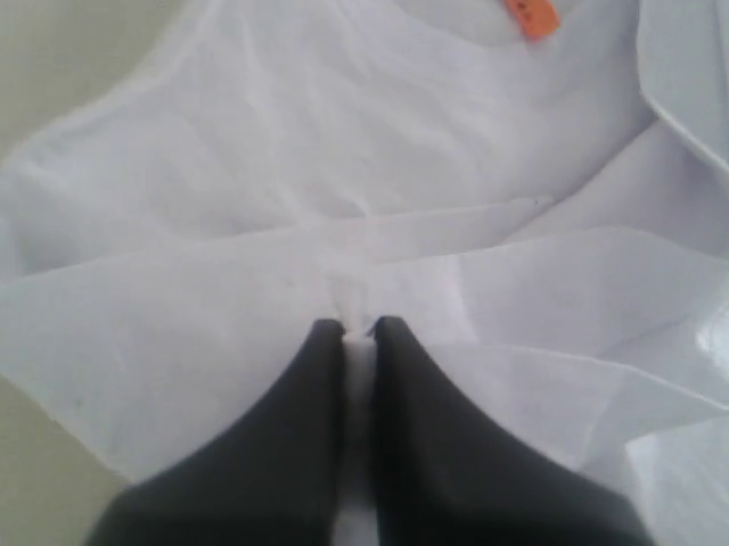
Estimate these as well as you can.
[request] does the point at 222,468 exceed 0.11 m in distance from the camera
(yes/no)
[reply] no
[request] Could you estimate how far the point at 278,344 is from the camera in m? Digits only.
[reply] 0.183
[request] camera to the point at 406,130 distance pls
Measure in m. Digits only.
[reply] 0.202
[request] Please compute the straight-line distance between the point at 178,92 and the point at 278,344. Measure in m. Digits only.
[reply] 0.085
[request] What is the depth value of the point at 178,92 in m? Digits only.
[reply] 0.174
